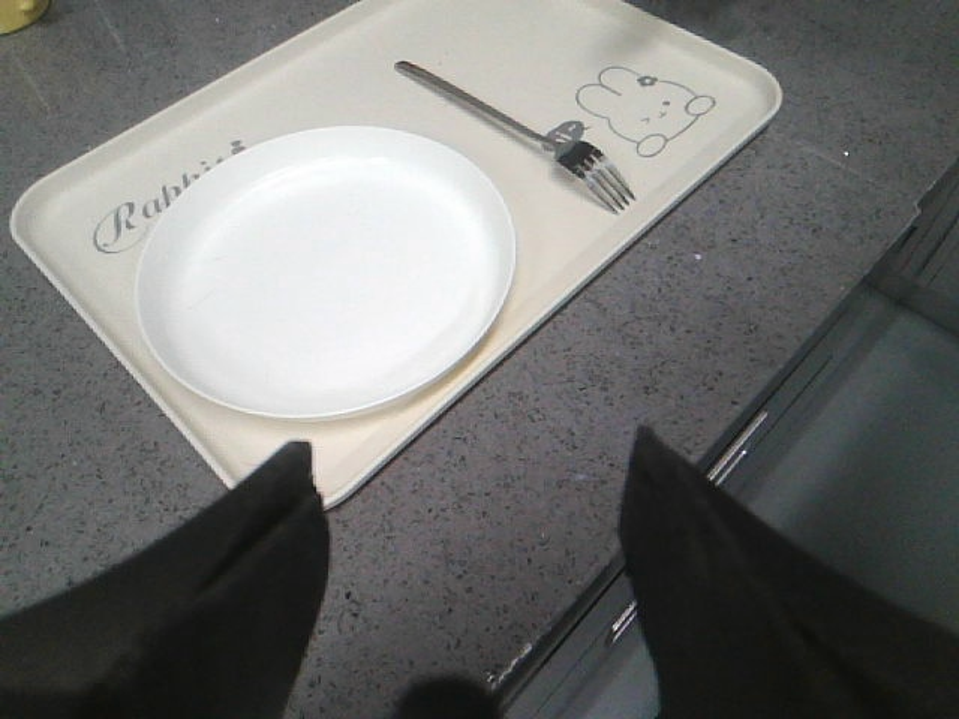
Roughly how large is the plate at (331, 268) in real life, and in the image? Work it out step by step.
Real span ~ 18.2 cm
Edges: (138, 273), (513, 273)
Span in pixels = 513 - 138 = 375 px
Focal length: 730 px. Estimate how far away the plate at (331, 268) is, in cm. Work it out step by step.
Depth = focal length * real span / span in pixels = 730 * 18.2 / 375 = 35.4 cm
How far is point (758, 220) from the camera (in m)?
0.386
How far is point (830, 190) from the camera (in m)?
0.395
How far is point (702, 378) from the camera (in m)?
0.334
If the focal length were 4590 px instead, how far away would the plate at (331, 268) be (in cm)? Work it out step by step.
Depth = focal length * real span / span in pixels = 4590 * 18.2 / 375 = 222.8 cm
